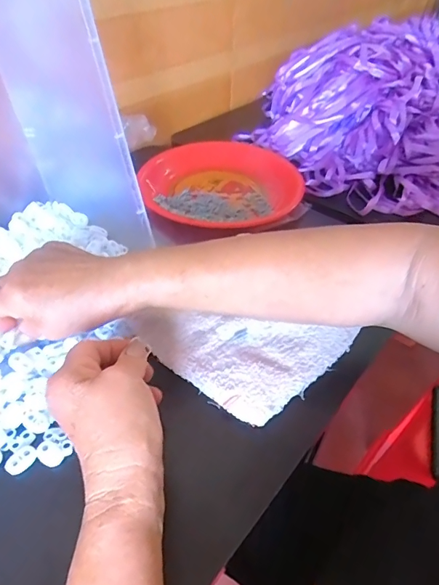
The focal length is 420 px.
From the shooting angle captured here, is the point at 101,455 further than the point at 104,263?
No

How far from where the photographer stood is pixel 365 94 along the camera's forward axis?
0.628 meters

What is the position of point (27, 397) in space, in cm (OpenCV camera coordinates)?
(-16.0, 8.8, 35.2)

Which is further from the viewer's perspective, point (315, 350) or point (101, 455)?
point (315, 350)

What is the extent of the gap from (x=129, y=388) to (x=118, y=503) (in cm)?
6.6

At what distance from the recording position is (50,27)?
1.319 ft

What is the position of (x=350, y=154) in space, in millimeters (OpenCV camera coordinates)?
(201, -212, 645)

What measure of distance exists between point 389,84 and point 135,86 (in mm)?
398

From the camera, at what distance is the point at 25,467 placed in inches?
12.37

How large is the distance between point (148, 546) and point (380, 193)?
0.551m

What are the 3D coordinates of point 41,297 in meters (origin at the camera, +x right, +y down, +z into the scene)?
(-0.134, 0.004, 0.316)

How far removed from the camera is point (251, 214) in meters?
0.574

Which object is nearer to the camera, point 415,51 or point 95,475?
point 95,475

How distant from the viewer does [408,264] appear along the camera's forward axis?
30.4cm

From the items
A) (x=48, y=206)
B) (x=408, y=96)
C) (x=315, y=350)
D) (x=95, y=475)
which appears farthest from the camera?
(x=408, y=96)

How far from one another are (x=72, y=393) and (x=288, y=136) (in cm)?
56.3

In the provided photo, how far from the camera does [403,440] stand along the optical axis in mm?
665

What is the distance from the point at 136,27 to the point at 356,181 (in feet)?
1.308

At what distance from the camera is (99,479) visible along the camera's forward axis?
0.242 metres

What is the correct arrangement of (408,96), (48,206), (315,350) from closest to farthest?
(315,350) < (48,206) < (408,96)

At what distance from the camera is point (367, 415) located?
1.145 m

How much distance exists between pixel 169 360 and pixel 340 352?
0.529ft

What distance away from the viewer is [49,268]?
32.9cm
